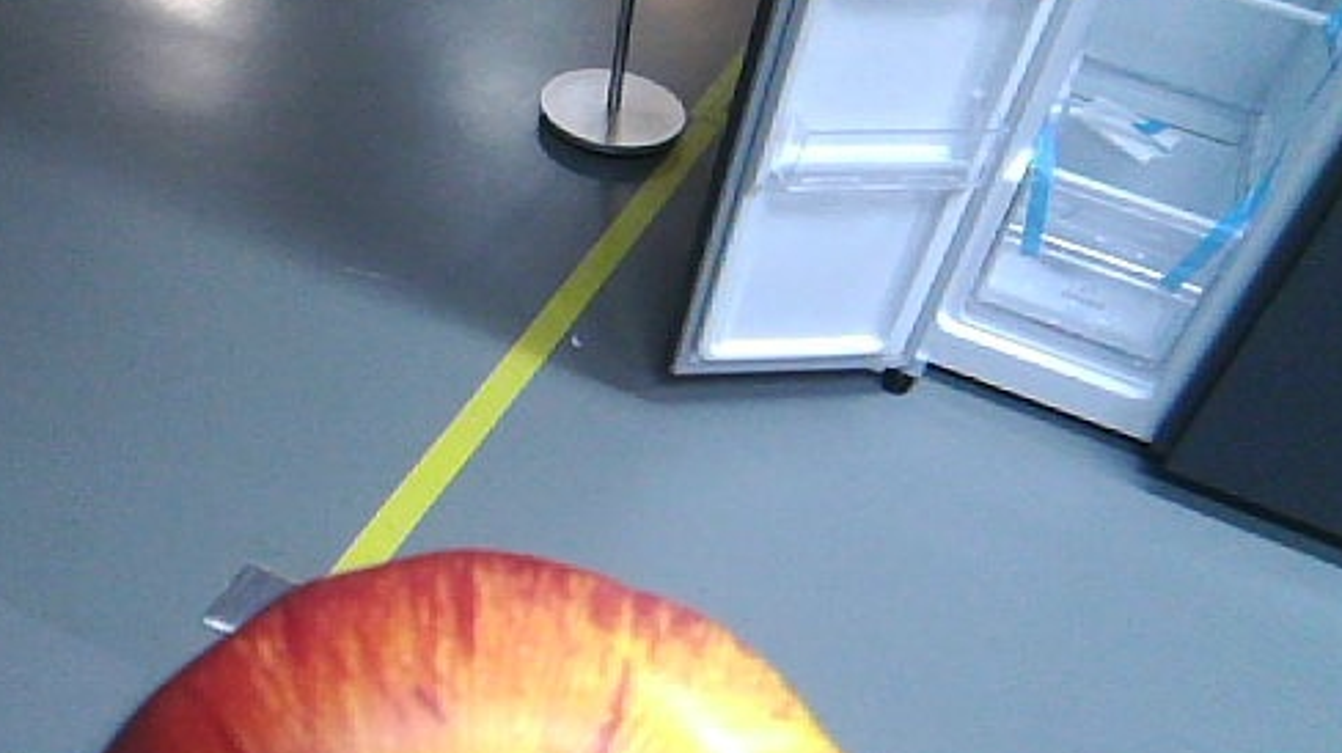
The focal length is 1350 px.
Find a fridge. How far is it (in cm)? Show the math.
Position in the image: (1029, 141)
Edges: (738, 103), (1315, 186)
Span in pixels = sqrt((1315 - 738)**2 + (186 - 103)**2) = 583 px
Actual span ~ 73.0 cm
Depth = focal length * actual span / span in pixels = 1350 * 73.0 / 583 = 169.0 cm
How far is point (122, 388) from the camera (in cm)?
189.8
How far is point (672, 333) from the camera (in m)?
1.936
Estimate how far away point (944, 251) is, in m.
1.869
